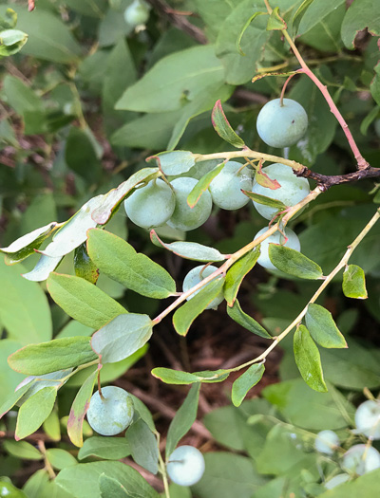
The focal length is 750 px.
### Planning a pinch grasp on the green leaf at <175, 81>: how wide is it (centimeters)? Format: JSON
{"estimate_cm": 1.5}

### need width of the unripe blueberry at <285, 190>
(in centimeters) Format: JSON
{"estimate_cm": 1.1}

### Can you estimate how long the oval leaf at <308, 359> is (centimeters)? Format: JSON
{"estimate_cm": 1.4}

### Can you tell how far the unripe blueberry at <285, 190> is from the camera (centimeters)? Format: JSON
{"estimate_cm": 15.2}

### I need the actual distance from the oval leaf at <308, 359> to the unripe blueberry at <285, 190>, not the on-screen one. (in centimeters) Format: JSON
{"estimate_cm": 3.5}

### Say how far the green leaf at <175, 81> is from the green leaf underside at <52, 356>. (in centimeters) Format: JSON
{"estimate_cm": 10.2}

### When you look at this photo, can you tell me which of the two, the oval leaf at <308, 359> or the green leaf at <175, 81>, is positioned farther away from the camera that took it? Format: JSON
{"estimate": "green leaf"}

